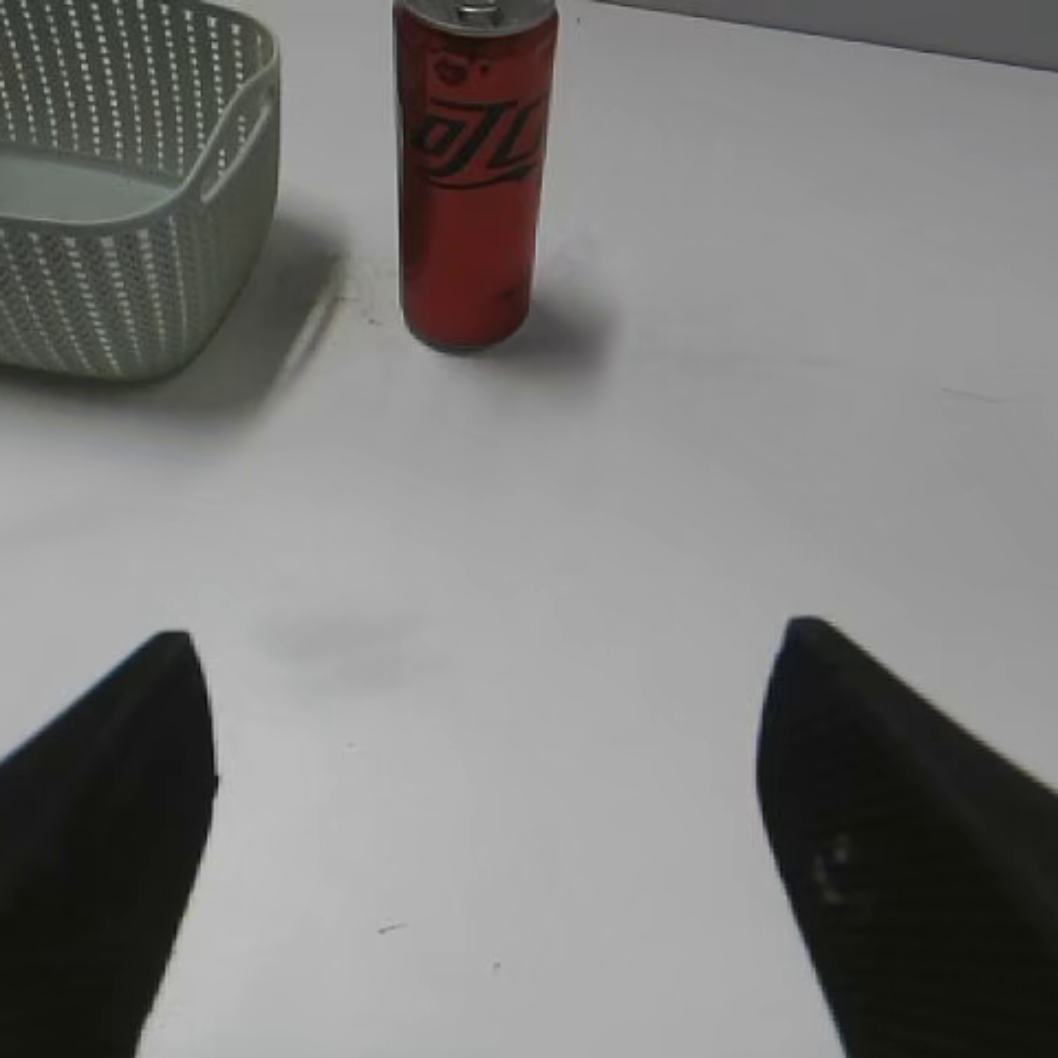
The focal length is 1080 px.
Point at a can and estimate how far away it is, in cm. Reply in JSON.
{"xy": [472, 56], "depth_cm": 34.5}
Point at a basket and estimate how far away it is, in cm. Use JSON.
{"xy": [38, 181], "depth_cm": 49.4}
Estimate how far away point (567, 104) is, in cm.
56.2
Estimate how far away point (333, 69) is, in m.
0.571
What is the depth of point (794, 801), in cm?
11.1
